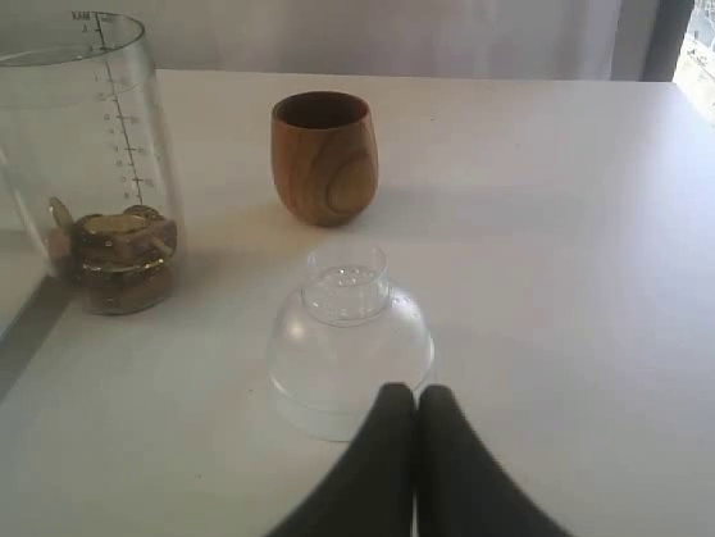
Check whether the width of the brown wooden cup at <324, 155> is under 6 in. Return a boolean. -> true
What distance is the measuring cup at <96, 141> from the camera at? -> 12.2 in
How far apart, point to point, are the measuring cup at <96, 141> and the brown wooden cup at <324, 155>? -> 5.4 in
